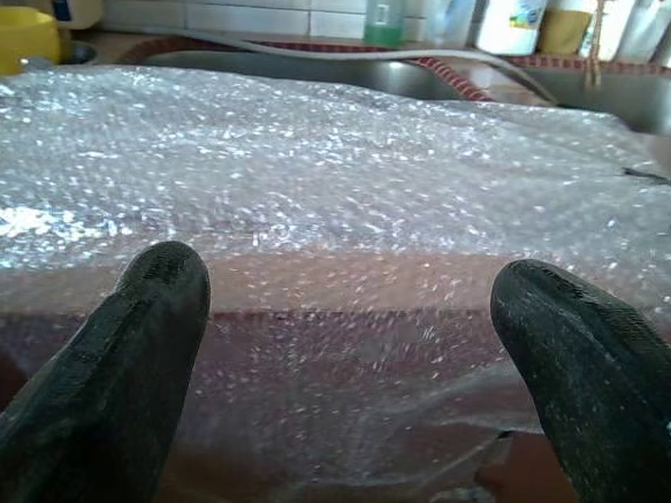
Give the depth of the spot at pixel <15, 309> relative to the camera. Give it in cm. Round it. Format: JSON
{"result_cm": 28}

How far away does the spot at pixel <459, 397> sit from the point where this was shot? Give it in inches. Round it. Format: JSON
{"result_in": 15}

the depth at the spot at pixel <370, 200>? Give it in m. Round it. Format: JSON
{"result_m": 0.27}

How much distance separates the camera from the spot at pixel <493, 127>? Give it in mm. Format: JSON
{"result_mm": 350}

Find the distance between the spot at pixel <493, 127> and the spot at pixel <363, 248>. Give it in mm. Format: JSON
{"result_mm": 163}

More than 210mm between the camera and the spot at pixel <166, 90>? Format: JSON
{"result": true}

